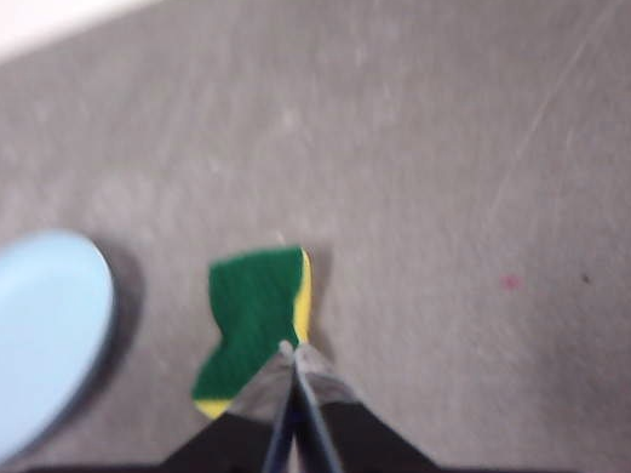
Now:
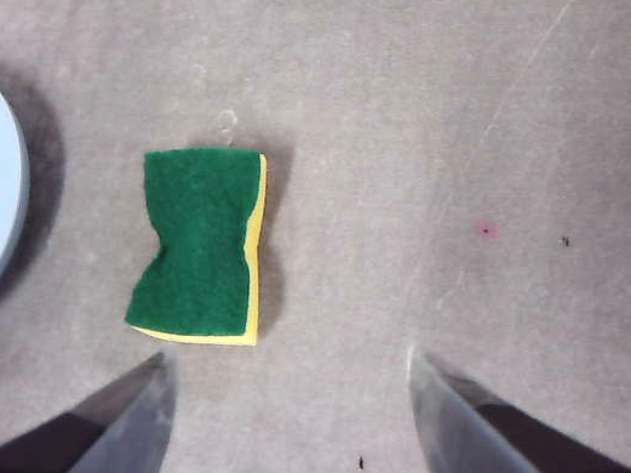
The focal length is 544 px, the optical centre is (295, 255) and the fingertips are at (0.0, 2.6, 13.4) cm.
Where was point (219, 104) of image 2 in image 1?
[270, 232]
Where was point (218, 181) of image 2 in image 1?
[268, 270]
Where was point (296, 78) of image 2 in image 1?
[329, 203]
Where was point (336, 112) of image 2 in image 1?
[364, 220]
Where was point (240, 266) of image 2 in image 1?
[291, 337]
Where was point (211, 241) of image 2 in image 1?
[264, 321]
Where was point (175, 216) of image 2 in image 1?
[233, 307]
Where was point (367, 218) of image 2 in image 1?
[402, 293]
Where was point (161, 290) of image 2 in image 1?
[223, 367]
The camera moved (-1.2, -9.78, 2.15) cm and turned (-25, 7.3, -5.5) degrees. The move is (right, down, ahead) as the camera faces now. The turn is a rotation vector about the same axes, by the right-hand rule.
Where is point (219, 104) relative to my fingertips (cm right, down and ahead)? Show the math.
In image 1: (270, 232)
Lens distortion: small
Corrected for the turn = (270, 232) rotated by (25, -7.3, 5.5) degrees = (206, -36)
Disparity in y = -36 - 104 = -140 px
Pixels from centre = -36 - 255 = -291 px
Depth = (focal length · move down - pixels from centre · move ahead) / disparity = (544 · (-9.78) - (-291) · 2.15) / (-140) = (-5320.32 - (-625.65)) / (-140) = -4694.67 / (-140) = 33.5 cm
Right of the camera = (x - centre x) · depth / focal length = (219 - 295) · 33.5 / 544 = -4.7 cm
Down from the camera = (y - centre y) · depth / focal length = (104 - 255) · 33.5 / 544 = -9.3 cm
Offset = (right, down, depth) - fingertips = (-4.7, -9.3, 33.5) - (0.0, 2.6, 13.4) = (-4.7, -11.9, 20.1) cm
Is that point where the fingertips would close? no
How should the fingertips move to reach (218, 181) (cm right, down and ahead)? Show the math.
In image 1: (268, 270)
Lens distortion: small
Corrected for the turn = (268, 270) rotated by (25, -7.3, 5.5) degrees = (202, 11)
Disparity in y = 11 - 181 = -170 px
Pixels from centre = 11 - 255 = -244 px
Depth = (focal length · move down - pixels from centre · move ahead) / disparity = (544 · (-9.78) - (-244) · 2.15) / (-170) = (-5320.32 - (-524.6)) / (-170) = -4795.72 / (-170) = 28.2 cm
Right of the camera = (x - centre x) · depth / focal length = (218 - 295) · 28.2 / 544 = -4.0 cm
Down from the camera = (y - centre y) · depth / focal length = (181 - 255) · 28.2 / 544 = -3.8 cm
Offset = (right, down, depth) - fingertips = (-4.0, -3.8, 28.2) - (0.0, 2.6, 13.4) = (-4.0, -6.4, 14.8) cm
Is that point where the fingertips would close? no
